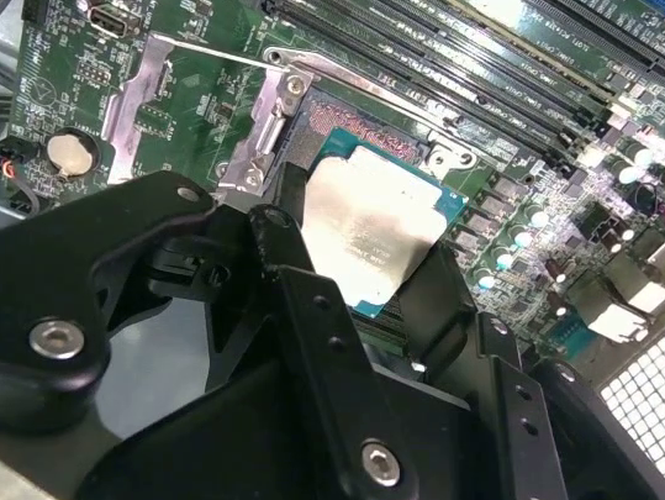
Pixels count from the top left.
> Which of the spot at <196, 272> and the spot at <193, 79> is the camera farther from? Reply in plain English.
The spot at <193, 79> is the farther one.
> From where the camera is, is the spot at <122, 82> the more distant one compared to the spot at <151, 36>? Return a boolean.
True
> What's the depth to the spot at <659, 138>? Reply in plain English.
It's 216 millimetres away.
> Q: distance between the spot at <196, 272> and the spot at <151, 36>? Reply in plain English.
Somewhere around 91 millimetres.
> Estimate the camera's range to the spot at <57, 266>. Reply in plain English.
Looks like 70 millimetres.
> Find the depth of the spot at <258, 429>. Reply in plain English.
I'd estimate 67 millimetres.
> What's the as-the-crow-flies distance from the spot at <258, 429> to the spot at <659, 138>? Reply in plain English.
228 millimetres or so.
